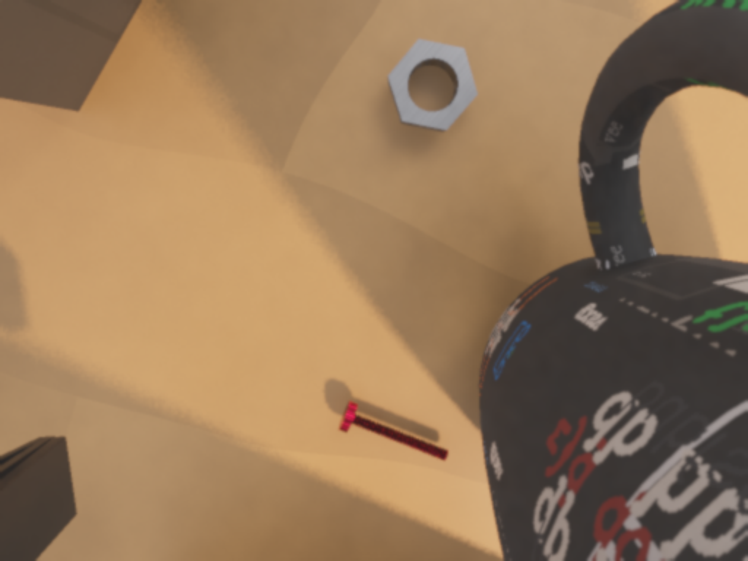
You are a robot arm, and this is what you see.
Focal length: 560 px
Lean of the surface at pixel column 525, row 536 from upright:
2 degrees
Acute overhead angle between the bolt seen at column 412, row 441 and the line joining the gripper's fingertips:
25 degrees
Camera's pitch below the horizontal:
78 degrees
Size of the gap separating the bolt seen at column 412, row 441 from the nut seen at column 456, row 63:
6.5 centimetres
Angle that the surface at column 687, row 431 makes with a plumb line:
1 degree
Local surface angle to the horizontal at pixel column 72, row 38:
90 degrees
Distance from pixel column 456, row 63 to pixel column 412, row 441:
8.5 centimetres
